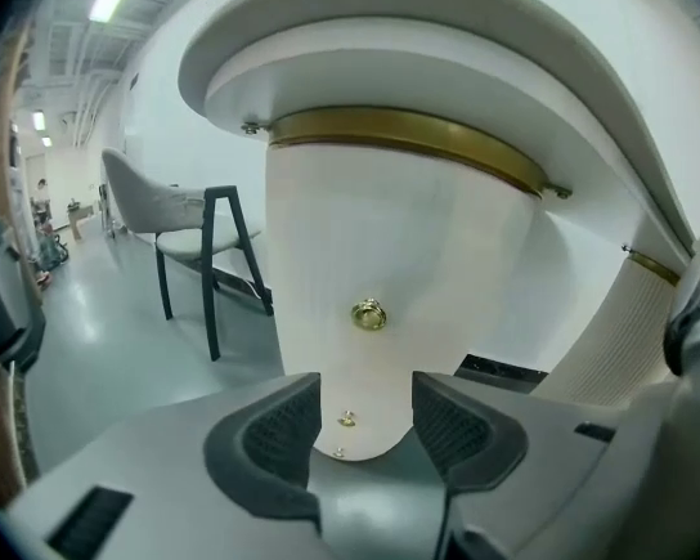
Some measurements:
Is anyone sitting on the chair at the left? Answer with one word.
No
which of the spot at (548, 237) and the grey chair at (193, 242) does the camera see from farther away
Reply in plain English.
The grey chair at (193, 242), by depth.
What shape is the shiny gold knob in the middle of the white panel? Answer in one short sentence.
The knob is round.
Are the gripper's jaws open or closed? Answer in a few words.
They are open.
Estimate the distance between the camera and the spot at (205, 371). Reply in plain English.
656 mm, roughly.
